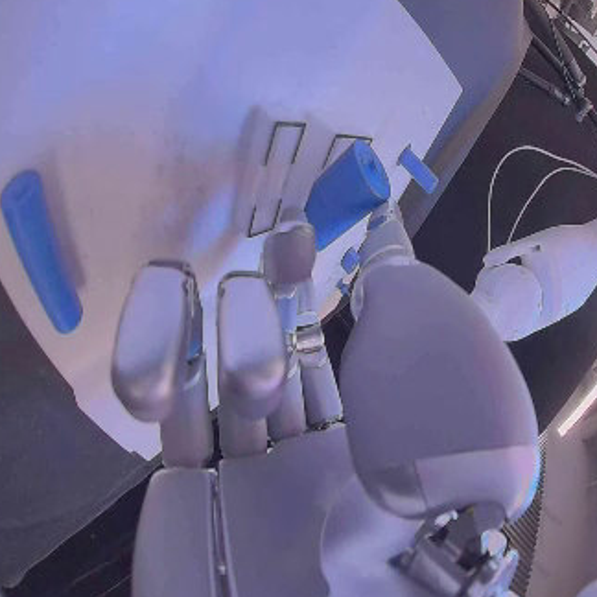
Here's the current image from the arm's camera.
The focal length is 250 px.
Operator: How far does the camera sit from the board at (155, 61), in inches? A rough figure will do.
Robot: 2
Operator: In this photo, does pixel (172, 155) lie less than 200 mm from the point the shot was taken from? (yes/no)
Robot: Yes
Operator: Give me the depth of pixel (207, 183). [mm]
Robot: 106
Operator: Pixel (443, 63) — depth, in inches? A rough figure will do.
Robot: 6
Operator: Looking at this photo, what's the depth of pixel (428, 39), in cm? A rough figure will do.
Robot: 13
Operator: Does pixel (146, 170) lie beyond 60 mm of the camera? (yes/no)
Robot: Yes
